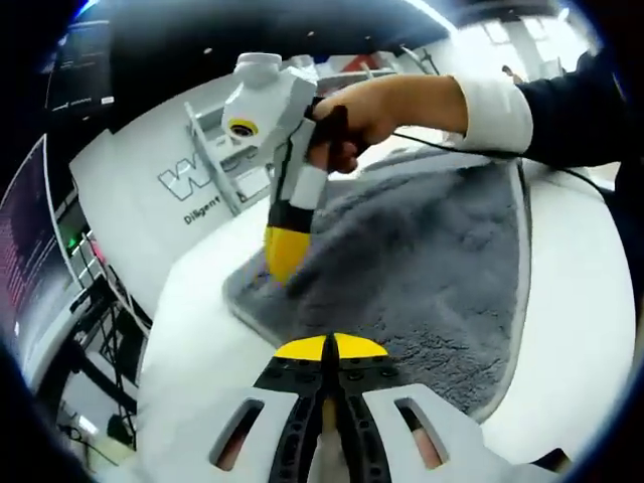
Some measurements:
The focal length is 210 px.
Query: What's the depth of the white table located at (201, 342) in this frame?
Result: 0.192 m.
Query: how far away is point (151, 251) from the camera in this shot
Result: Depth: 1.843 m.
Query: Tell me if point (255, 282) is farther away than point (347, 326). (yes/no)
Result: yes
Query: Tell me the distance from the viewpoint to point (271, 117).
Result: Looks like 0.142 m.
